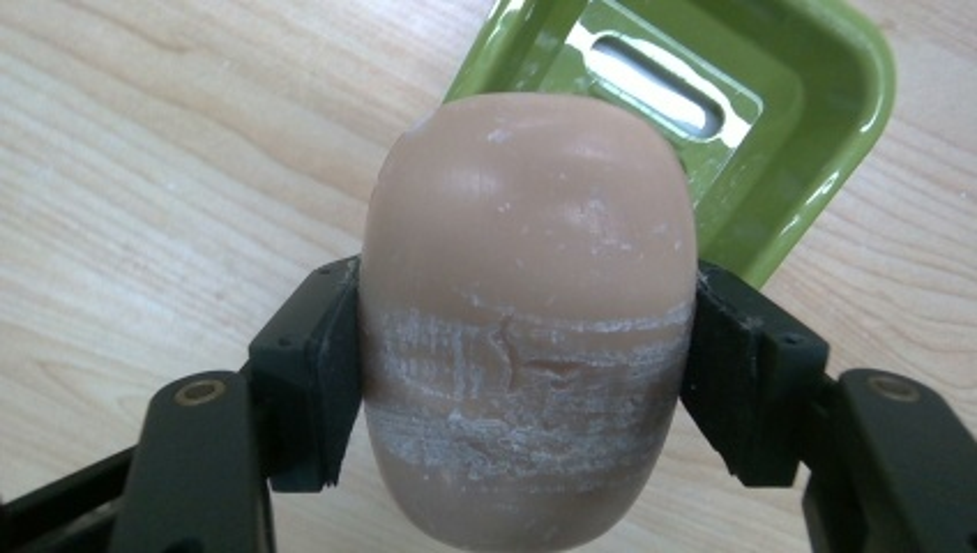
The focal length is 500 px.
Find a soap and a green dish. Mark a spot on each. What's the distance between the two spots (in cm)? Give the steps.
Soap: at (526, 270), depth ≈ 7.0 cm
Green dish: at (759, 77), depth ≈ 13.0 cm
Difference in the image plane ≈ 8.3 cm
Depth difference = 13.0 - 7.0 = 6.0 cm
Total distance = √(difference in the image plane² + depth difference²) = √(8.3² + 6.0²) = 10.2 cm
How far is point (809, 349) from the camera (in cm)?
6.8
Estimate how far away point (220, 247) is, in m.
0.169
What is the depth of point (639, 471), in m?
0.083
